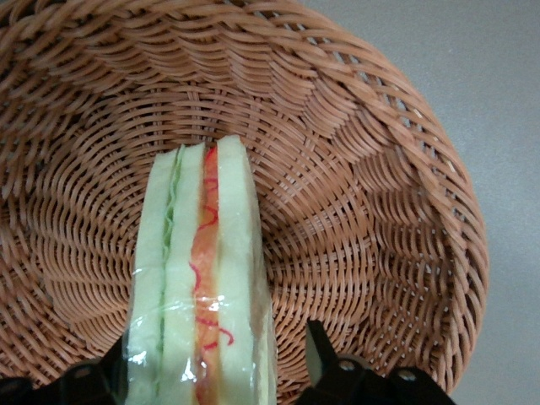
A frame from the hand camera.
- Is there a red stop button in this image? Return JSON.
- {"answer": false}
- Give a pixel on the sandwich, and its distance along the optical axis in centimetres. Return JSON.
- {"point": [202, 278], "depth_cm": 12.2}
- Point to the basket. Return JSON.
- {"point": [380, 211]}
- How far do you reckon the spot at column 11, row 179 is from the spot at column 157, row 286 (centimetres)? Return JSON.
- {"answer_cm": 12.1}
